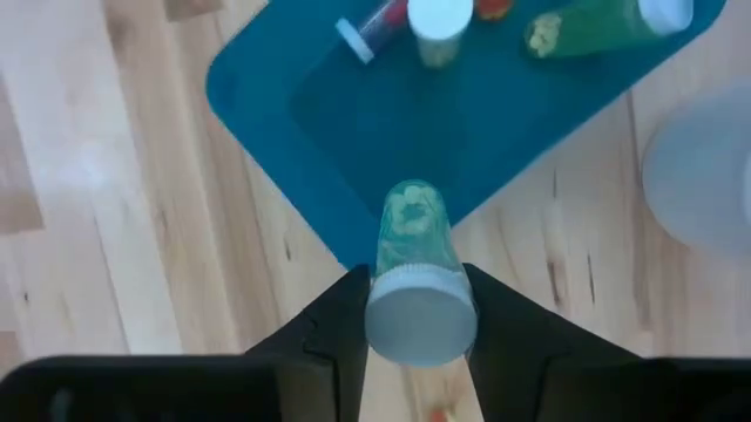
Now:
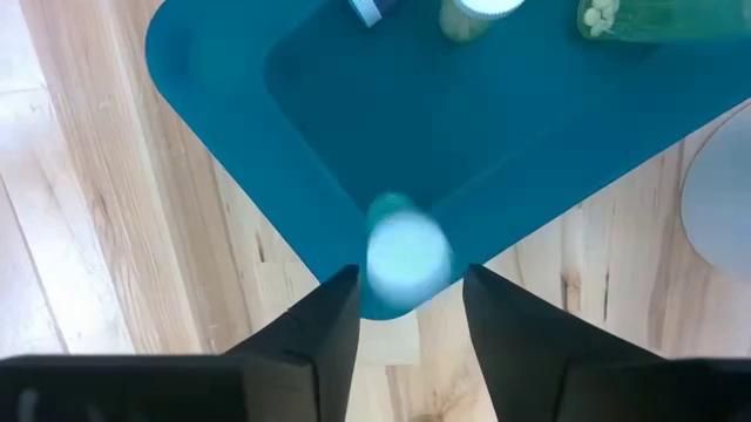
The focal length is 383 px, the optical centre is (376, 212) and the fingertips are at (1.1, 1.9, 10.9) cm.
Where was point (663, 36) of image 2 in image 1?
[588, 49]
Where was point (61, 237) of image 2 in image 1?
[133, 248]
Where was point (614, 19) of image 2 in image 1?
[555, 42]
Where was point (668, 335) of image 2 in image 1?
[655, 316]
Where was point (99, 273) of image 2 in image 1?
[158, 275]
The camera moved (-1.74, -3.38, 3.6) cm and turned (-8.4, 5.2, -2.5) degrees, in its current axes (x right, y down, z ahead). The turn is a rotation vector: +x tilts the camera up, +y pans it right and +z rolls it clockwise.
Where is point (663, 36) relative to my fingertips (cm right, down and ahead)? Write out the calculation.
In image 1: (588, 49)
Lens distortion: small
Corrected for the turn = (588, 49) rotated by (8.4, -5.2, 2.5) degrees = (566, -3)
Shift in x = 566 - 663 = -97 px
Pixels from centre = 566 - 376 = 190 px
Depth = (focal length * move right - pixels from centre * move ahead) / shift = (383 * (-1.74) - 190 * 3.6) / (-97) = (-666.42 - 684) / (-97) = -1350.42 / (-97) = 13.9 cm
Right of the camera: about 10.6 cm
Down from the camera: about -6.5 cm
Offset = (right, down, depth) - fingertips = (10.6, -6.5, 13.9) - (1.1, 1.9, 10.9) = (9.5, -8.4, 3.0) cm
Between the fingers? no
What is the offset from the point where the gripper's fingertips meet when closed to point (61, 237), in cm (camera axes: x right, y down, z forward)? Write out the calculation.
In image 1: (133, 248)
Lens distortion: small
Corrected for the turn = (133, 248) rotated by (8.4, -5.2, 2.5) degrees = (81, 180)
Shift in y = 180 - 237 = -57 px
Pixels from centre = 180 - 212 = -32 px
Depth = (focal length * move down - pixels from centre * move ahead) / shift = (383 * (-3.38) - (-32) * 3.6) / (-57) = (-1294.54 - (-115.2)) / (-57) = -1179.34 / (-57) = 20.7 cm
Right of the camera: about -17.3 cm
Down from the camera: about 1.3 cm
Offset = (right, down, depth) - fingertips = (-17.3, 1.3, 20.7) - (1.1, 1.9, 10.9) = (-18.4, -0.6, 9.8) cm
Between the fingers? no
